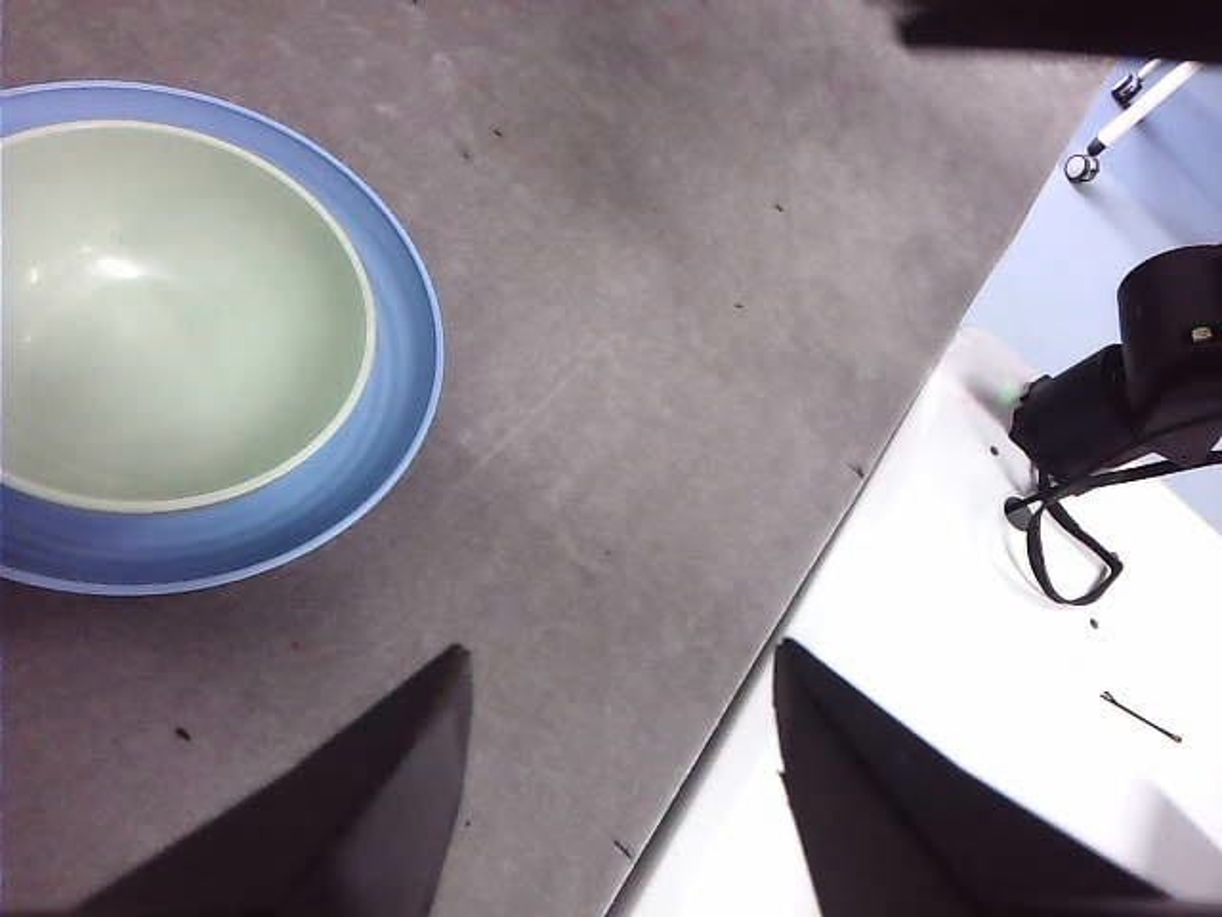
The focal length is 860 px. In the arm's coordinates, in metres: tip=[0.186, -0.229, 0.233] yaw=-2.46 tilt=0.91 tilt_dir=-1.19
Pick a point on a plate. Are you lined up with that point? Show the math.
Plate: at (390, 409)
Going straight down, the gripper lands at: (409, 823)
Error right in the picture ≈ -0.029 m
Error up in the picture ≈ 0.132 m
Picture right, in the arm's axes = (cos(yaw), sin(yaw)) = (cos(-2.46), sin(-2.46)) = (-0.777, -0.630)
Picture up, in the arm's axes = (-sin(yaw), cos(yaw)) = (0.630, -0.777)
Move = error right · picture right + error up · picture up = -0.029 · (-0.777, -0.630) + 0.132 · (0.630, -0.777) = (0.106, -0.084) m
Target = tip + move = (0.186, -0.229) + (0.106, -0.084) = (0.292, -0.313) m
Length of the move = √(0.106² + (-0.084)²) = 0.135 m
Lined up (within 0.02 m)? 0.135 ≥ 0.02, so no
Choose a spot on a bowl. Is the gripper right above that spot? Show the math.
Bowl: at (161, 314)
Going straight down, the gripper lands at: (409, 823)
Error right in the picture ≈ -0.111 m
Error up in the picture ≈ 0.163 m
Picture right, in the arm's axes = (cos(yaw), sin(yaw)) = (cos(-2.46), sin(-2.46)) = (-0.777, -0.630)
Picture up, in the arm's axes = (-sin(yaw), cos(yaw)) = (0.630, -0.777)
Move = error right · picture right + error up · picture up = -0.111 · (-0.777, -0.630) + 0.163 · (0.630, -0.777) = (0.189, -0.057) m
Target = tip + move = (0.186, -0.229) + (0.189, -0.057) = (0.375, -0.286) m
Length of the move = √(0.189² + (-0.057)²) = 0.197 m
Lined up (within 0.02 m)? 0.197 ≥ 0.02, so no
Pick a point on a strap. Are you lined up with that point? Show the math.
Strap: at (1102, 480)
Going straight down, the gripper lands at: (409, 823)
Error right in the picture ≈ 0.335 m
Error up in the picture ≈ 0.175 m
Picture right, in the arm's axes = (cos(yaw), sin(yaw)) = (cos(-2.46), sin(-2.46)) = (-0.777, -0.630)
Picture up, in the arm's axes = (-sin(yaw), cos(yaw)) = (0.630, -0.777)
Move = error right · picture right + error up · picture up = 0.335 · (-0.777, -0.630) + 0.175 · (0.630, -0.777) = (-0.150, -0.347) m
Target = tip + move = (0.186, -0.229) + (-0.150, -0.347) = (0.036, -0.576) m
Length of the move = √((-0.150)² + (-0.347)²) = 0.378 m
Lined up (within 0.02 m)? 0.378 ≥ 0.02, so no
